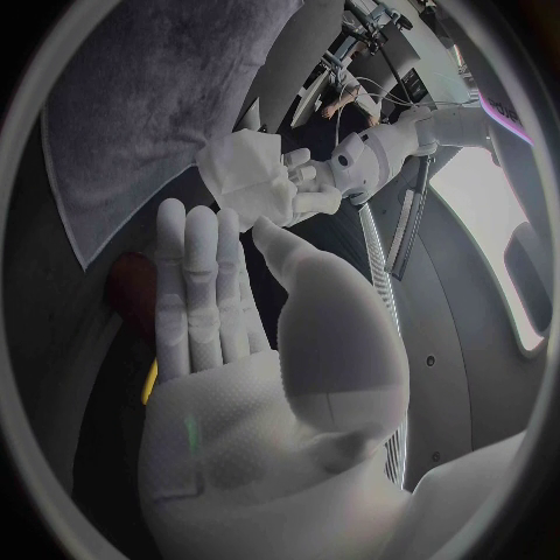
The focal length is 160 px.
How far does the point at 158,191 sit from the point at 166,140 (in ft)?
0.219

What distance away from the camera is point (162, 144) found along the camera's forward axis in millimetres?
131

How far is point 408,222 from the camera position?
1.902 ft

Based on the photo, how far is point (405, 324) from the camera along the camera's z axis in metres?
1.310

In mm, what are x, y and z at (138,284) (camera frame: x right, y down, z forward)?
(-182, 4, 158)

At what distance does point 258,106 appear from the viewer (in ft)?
0.964

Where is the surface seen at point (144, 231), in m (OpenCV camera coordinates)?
(-0.206, -0.060, 0.187)

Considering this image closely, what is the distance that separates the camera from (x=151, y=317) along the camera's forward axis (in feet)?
0.524

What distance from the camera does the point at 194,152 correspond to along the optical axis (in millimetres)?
199

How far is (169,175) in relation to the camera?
17.8cm

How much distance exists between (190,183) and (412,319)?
193.0 cm

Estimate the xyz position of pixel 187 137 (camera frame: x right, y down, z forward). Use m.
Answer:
(-0.124, -0.160, 0.163)

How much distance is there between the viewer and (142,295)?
0.159 metres

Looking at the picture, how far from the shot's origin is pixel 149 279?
17.1 cm

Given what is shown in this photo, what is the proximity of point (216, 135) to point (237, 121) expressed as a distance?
0.252ft
